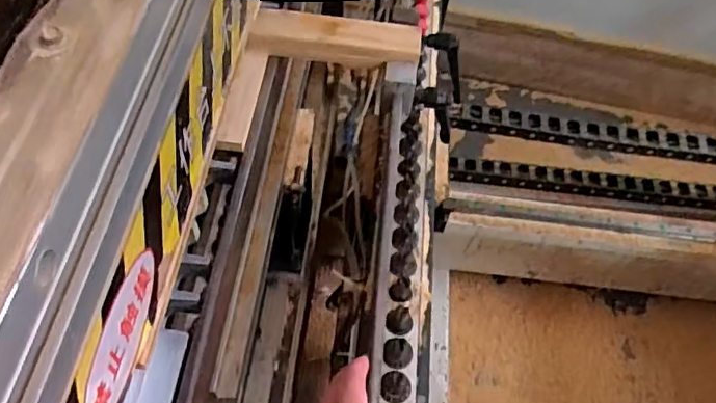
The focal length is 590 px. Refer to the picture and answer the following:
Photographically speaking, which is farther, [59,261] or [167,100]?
[167,100]

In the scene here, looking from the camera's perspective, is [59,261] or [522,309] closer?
[59,261]

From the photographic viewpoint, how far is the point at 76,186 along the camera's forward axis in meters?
0.248

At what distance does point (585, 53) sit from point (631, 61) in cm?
12.6

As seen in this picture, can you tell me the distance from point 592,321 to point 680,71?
2.481ft

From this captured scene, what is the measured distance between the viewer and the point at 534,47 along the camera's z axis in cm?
172.0

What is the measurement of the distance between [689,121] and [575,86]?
334 millimetres

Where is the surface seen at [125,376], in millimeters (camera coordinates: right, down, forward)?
(-129, 97, 328)

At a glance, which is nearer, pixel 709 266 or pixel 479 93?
pixel 709 266

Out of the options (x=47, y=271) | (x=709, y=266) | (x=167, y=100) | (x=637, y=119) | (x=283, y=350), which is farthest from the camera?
(x=637, y=119)

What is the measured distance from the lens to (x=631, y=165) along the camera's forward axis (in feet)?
5.309

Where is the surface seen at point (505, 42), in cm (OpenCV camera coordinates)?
(43.0, -46.5, 172.3)

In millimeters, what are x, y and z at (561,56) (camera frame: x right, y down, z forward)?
(593, -422, 1722)

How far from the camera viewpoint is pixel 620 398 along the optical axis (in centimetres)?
136.4

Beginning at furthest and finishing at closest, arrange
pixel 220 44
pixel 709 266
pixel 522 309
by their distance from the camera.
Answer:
pixel 522 309
pixel 709 266
pixel 220 44

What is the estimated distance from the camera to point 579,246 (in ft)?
4.212

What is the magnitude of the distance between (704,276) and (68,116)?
4.609ft

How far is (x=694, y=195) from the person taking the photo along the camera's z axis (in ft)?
4.773

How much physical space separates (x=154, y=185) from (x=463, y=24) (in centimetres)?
149.5

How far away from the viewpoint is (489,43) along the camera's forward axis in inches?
68.15

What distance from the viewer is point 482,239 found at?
130.9 centimetres

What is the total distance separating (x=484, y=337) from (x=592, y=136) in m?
0.530

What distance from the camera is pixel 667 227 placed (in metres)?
1.271
